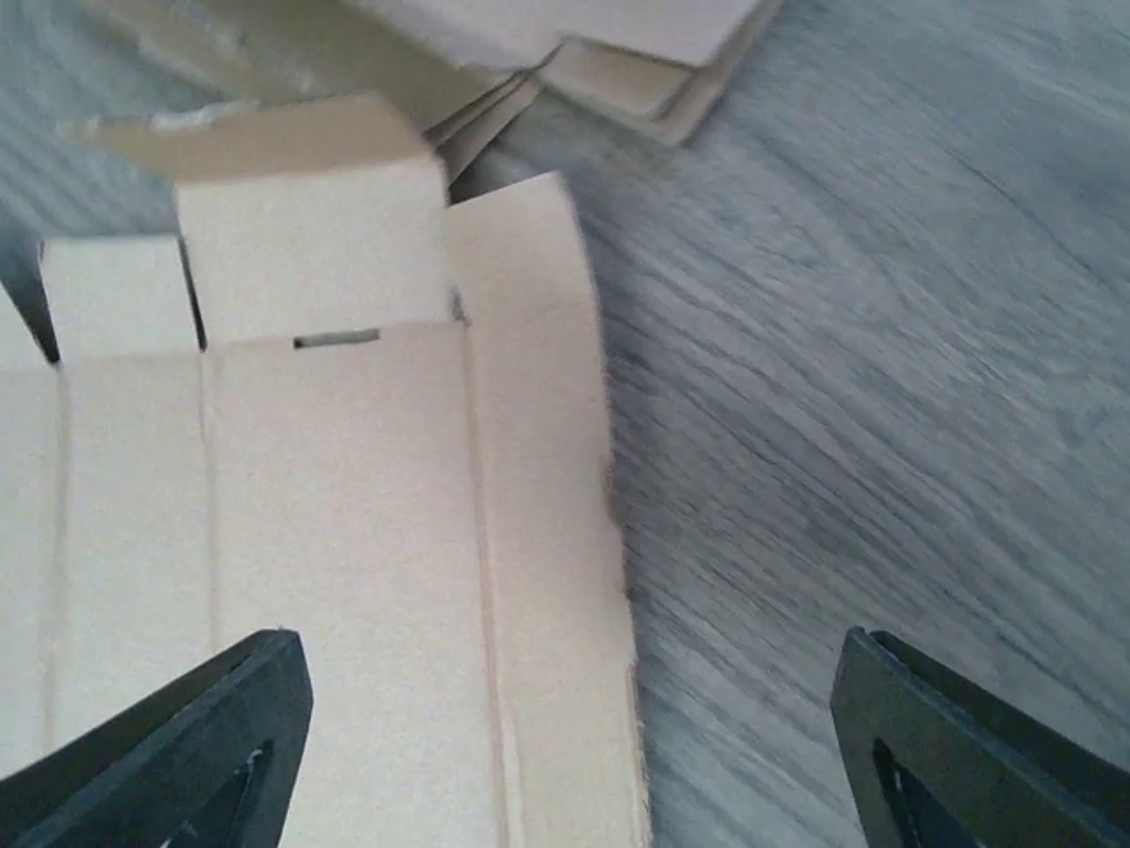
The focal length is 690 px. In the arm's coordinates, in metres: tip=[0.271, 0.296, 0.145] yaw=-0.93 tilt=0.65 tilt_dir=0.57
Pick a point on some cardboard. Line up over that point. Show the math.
Cardboard: at (371, 476)
Going straight down, the gripper lands at: (552, 615)
Gap right in the picture ≈ -0.061 m
Gap up in the picture ≈ 0.045 m
Picture right, in the arm's axes = (cos(yaw), sin(yaw)) = (cos(-0.93), sin(-0.93)) = (0.598, -0.802)
Picture up, in the arm's axes = (-sin(yaw), cos(yaw)) = (0.802, 0.598)
Move = gap right * picture right + gap up * picture up = -0.061 * (0.598, -0.802) + 0.045 * (0.802, 0.598) = (0.000, 0.076) m
Goal = tip + move = (0.271, 0.296) + (0.000, 0.076) = (0.271, 0.372) m
Distance to move = sqrt(0.000^2 + 0.076^2) = 0.076 m
Already lined up (within 0.02 m)? 0.076 >= 0.02, so no
